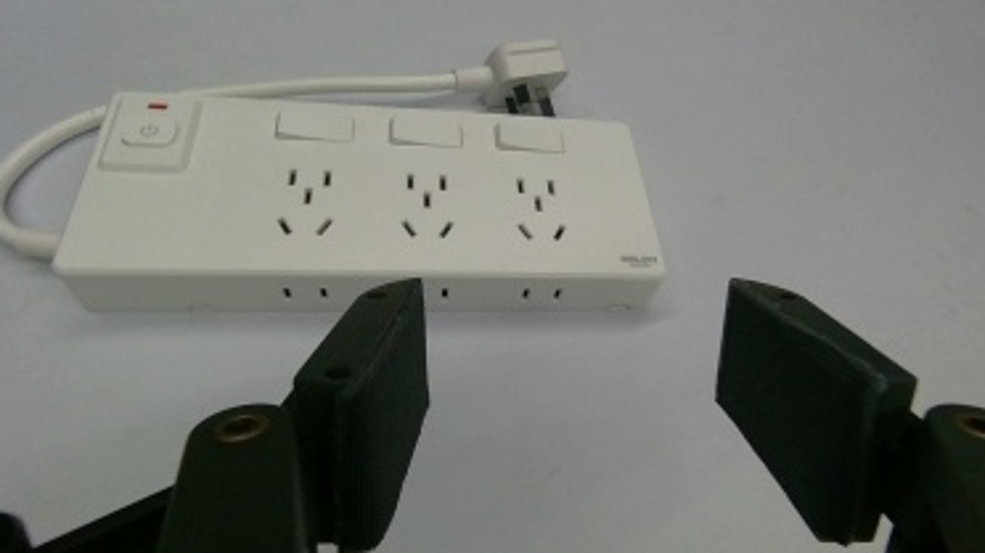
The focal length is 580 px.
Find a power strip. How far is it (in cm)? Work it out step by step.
Pixel: (263, 205)
Endpoints: (75, 201), (647, 201)
Size in pixels = 647 - 75 = 572 px
Physical size ~ 20.9 cm
Depth = focal length * physical size / size in pixels = 580 * 20.9 / 572 = 21.2 cm
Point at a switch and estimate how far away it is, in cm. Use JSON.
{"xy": [520, 138], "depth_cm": 24.4}
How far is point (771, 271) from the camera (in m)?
0.265
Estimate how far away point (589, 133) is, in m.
0.254
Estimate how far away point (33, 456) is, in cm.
17.6
